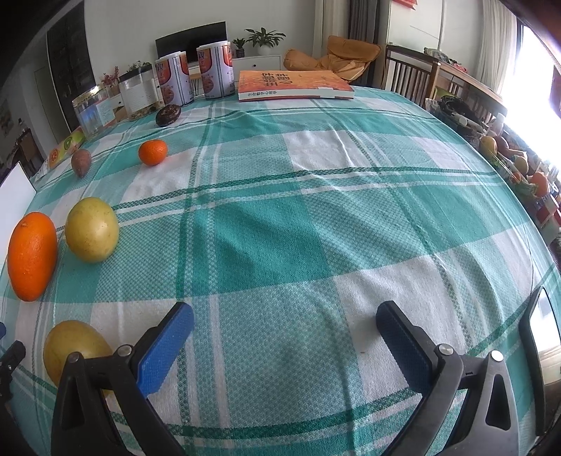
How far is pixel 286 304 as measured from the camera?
4.46 inches

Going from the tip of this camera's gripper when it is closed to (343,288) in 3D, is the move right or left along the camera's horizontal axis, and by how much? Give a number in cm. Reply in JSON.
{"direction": "right", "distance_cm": 3.3}

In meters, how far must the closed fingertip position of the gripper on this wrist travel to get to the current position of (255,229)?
0.051

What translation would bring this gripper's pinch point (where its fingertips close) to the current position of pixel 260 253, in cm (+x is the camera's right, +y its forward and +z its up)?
(-1.5, 0.3, 2.9)

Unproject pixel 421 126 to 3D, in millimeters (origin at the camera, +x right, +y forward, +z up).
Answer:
(232, 271, 194)

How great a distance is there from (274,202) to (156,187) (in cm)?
11.5

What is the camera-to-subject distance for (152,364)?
0.062m

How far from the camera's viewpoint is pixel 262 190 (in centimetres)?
16.7

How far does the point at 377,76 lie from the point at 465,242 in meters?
2.358

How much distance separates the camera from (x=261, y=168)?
18.4 cm

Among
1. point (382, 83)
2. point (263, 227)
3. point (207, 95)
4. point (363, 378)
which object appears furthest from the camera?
point (382, 83)

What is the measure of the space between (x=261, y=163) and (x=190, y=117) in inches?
8.08

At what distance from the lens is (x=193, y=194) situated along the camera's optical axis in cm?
16.8

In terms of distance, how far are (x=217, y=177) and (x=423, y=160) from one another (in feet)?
0.744

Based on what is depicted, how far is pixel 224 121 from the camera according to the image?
25.7cm

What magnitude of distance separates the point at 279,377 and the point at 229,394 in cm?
2.7

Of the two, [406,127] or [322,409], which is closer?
[322,409]

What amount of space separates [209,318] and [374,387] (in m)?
0.095

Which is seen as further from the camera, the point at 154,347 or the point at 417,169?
the point at 417,169

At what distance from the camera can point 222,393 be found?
8.5cm

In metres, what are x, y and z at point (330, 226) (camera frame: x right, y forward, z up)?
(0.032, 0.146, 0.010)

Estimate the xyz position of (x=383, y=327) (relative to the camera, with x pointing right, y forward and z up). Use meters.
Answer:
(0.051, 0.096, -0.044)

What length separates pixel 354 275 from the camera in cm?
12.1

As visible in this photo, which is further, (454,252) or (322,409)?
(454,252)

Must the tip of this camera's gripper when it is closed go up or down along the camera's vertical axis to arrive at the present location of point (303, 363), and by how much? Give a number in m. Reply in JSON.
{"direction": "down", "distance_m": 0.023}

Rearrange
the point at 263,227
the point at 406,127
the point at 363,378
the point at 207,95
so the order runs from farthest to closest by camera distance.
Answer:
the point at 207,95
the point at 406,127
the point at 263,227
the point at 363,378

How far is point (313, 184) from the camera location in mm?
170
